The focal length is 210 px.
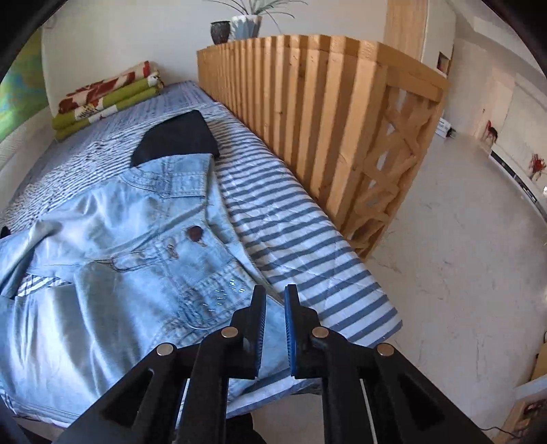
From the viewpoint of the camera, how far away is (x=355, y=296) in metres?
0.24

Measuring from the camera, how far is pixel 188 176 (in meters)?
0.33

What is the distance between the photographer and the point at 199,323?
0.20 meters

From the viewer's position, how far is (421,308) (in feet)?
2.17

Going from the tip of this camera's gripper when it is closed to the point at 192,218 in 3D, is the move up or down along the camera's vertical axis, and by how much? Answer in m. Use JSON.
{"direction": "up", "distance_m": 0.064}

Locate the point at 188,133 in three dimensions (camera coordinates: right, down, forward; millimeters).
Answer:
(-198, -239, 417)

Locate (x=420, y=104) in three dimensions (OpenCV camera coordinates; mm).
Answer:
(240, -217, 231)

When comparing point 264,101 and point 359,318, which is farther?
point 264,101

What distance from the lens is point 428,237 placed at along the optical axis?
0.88 m

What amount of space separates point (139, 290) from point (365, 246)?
1.829ft

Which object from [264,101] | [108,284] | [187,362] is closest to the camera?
[187,362]

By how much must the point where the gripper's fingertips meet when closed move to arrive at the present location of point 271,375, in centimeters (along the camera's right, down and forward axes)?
(-0.4, 10.4, 5.0)

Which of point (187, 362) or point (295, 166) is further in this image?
point (295, 166)

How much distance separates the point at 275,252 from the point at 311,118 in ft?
0.72

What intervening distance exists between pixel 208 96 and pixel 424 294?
1340 mm

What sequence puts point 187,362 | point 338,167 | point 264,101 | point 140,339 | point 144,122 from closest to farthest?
point 187,362 → point 140,339 → point 338,167 → point 264,101 → point 144,122

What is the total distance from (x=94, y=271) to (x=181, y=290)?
5.84 inches

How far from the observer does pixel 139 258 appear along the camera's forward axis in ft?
0.83

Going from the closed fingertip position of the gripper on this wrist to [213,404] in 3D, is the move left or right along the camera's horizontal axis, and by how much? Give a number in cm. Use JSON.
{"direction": "left", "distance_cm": 1.8}

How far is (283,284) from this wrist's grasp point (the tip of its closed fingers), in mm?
122

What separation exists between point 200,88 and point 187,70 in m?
0.57

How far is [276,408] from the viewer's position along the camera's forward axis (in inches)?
19.18

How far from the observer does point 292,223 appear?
31.0cm

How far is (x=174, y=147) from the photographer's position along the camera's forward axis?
388 millimetres

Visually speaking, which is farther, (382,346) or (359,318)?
(359,318)

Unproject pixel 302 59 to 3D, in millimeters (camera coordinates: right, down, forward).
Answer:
(45, -289, 252)

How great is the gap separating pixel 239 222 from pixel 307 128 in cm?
19.6
